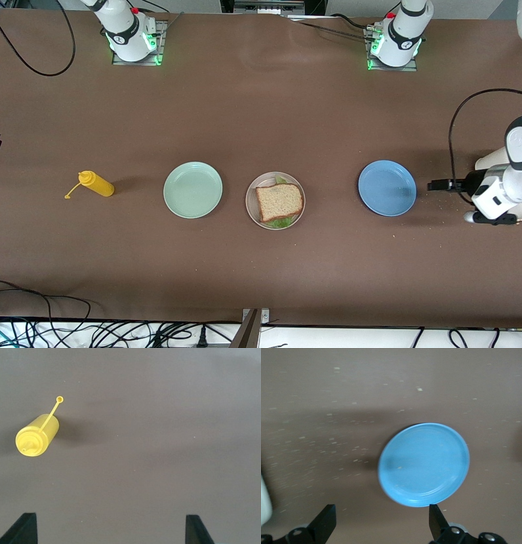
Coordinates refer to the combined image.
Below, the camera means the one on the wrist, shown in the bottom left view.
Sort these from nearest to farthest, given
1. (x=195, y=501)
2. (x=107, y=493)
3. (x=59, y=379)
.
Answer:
(x=59, y=379) < (x=107, y=493) < (x=195, y=501)

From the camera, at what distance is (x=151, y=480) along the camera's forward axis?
1.900ft

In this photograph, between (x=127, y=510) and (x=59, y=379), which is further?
(x=127, y=510)

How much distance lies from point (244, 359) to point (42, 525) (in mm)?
573

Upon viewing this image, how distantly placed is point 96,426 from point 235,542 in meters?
0.463

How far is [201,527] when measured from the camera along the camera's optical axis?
13.3cm

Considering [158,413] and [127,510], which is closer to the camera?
[158,413]

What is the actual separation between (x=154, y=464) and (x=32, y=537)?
435mm

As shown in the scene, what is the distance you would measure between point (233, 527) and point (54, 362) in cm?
57.4

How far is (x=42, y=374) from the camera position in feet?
1.599

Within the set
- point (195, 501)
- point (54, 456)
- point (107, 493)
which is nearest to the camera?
point (54, 456)

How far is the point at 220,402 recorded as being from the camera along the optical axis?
0.557 meters

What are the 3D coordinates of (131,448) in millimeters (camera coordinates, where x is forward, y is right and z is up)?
(551, 2, -4)

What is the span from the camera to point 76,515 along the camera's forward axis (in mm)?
575

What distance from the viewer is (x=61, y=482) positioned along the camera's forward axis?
0.550m

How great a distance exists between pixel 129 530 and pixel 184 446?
23.1 cm

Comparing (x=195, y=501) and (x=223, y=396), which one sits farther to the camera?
(x=195, y=501)

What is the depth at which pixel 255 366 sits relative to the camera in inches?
21.60

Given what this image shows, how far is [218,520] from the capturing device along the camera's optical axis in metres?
0.635

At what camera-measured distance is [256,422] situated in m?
0.583

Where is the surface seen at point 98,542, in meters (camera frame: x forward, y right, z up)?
(0.601, -0.073, -0.222)

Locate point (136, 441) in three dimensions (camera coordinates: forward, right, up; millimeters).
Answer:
(549, 12, 9)

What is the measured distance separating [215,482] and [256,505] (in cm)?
13.6
